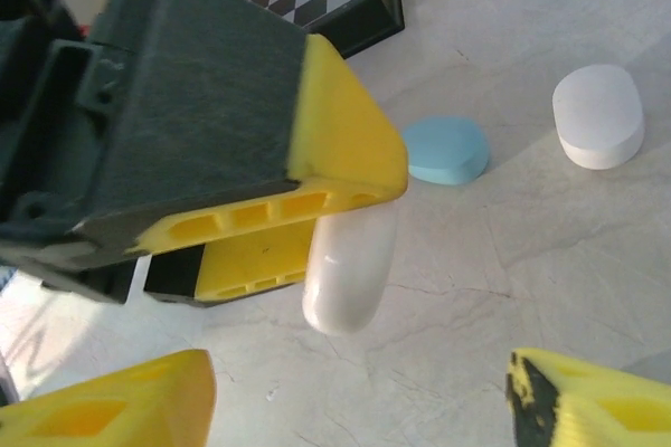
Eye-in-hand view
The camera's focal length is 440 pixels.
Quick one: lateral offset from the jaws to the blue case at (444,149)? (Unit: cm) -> 5.4 cm right
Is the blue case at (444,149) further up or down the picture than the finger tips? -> up
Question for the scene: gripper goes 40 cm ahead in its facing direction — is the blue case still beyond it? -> nope
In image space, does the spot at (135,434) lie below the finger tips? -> yep
